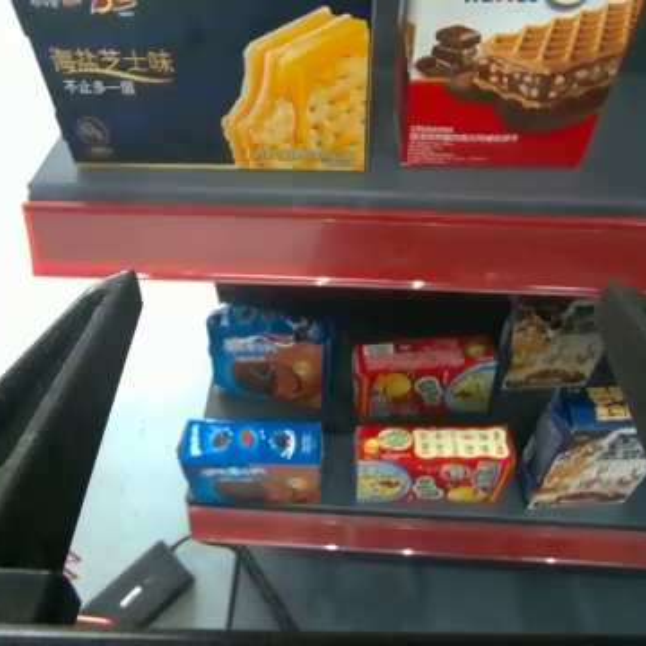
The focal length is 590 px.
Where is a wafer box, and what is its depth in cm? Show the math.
Location: (510, 63)
Opposite edges: (402, 83), (612, 83)
Size in the image = 612 - 402 = 210 px
Actual size ≈ 9.6 cm
Distance = focal length · actual size / size in the image = 590 · 9.6 / 210 = 27.0 cm
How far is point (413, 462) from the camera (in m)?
0.532
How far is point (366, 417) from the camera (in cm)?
64.7
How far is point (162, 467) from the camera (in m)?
1.173
